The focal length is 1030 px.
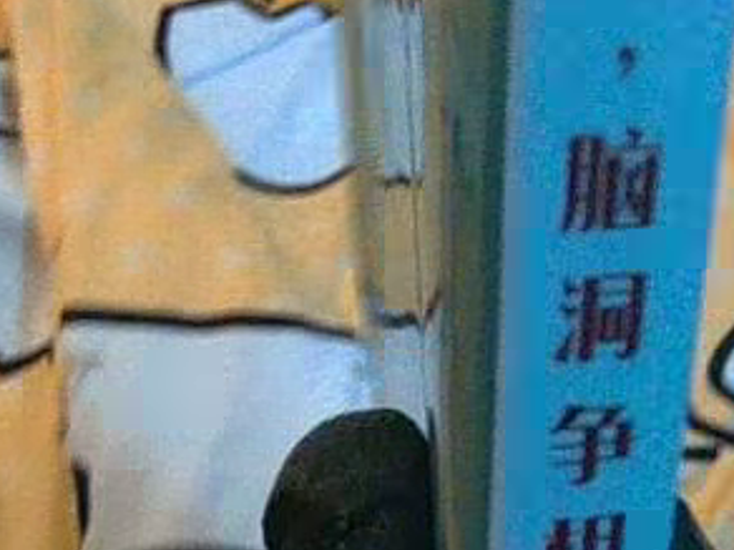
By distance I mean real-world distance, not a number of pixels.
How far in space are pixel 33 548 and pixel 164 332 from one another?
0.246 feet

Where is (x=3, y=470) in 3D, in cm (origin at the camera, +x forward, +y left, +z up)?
(30.9, 11.0, -6.0)

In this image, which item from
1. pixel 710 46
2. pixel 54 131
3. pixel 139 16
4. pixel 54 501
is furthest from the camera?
pixel 139 16

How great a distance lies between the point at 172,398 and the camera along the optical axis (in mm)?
303

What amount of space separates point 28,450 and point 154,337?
0.051m

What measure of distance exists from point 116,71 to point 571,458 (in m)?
0.354

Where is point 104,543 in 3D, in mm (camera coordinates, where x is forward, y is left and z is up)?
(284, 74, -76)

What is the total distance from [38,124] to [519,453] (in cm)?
33.1

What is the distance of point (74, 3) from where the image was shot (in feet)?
1.319

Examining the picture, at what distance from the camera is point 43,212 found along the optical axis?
337 mm

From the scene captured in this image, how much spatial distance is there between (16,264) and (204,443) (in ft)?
0.301

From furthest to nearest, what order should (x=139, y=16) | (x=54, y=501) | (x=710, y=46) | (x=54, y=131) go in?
(x=139, y=16), (x=54, y=131), (x=54, y=501), (x=710, y=46)

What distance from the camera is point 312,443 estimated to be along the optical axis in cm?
9.1

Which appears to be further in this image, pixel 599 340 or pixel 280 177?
pixel 280 177

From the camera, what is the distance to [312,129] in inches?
16.80

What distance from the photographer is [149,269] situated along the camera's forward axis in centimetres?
32.7

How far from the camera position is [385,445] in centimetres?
8.6

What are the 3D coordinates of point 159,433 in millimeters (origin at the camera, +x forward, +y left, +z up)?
(297, 60, -47)

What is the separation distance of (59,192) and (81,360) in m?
0.064

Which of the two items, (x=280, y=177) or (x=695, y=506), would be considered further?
(x=280, y=177)

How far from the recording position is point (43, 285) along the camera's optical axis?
13.13 inches

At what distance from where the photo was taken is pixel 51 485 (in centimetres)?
30.2

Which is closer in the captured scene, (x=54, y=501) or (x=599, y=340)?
(x=599, y=340)
